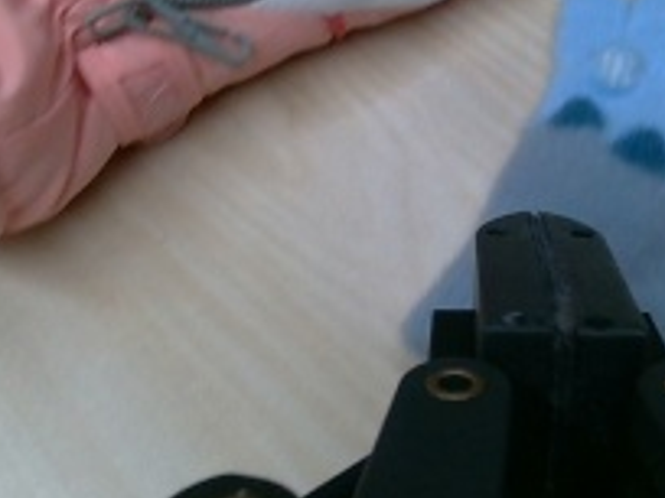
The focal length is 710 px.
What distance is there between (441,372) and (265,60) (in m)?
0.129

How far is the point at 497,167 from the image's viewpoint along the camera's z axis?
0.555 ft

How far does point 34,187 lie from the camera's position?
0.160 m

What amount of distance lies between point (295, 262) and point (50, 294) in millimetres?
56

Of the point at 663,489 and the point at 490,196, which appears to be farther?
the point at 490,196

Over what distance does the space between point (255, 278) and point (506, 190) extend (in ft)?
0.203

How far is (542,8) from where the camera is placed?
0.190m

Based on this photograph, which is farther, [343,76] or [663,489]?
[343,76]

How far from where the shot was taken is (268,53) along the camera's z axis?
7.11 inches

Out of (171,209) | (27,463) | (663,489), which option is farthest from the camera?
(171,209)

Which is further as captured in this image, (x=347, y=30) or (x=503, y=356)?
(x=347, y=30)

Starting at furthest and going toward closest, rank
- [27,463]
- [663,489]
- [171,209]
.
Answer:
[171,209]
[27,463]
[663,489]

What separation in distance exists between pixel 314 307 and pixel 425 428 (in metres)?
0.098

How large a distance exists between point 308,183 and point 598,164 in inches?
2.80

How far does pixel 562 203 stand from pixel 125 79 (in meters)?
0.103

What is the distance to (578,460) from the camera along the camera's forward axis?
0.074 m

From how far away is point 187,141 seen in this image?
7.46 inches

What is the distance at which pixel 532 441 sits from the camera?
0.074 meters

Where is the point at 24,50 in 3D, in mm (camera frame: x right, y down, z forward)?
(-60, -40, 152)

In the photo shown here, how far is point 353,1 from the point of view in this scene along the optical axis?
7.02 inches

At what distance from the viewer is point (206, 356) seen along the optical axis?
161 mm

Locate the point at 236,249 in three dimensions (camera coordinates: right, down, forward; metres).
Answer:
(-0.021, 0.000, 0.172)

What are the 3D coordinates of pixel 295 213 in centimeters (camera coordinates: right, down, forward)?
(-0.8, -0.9, 17.4)
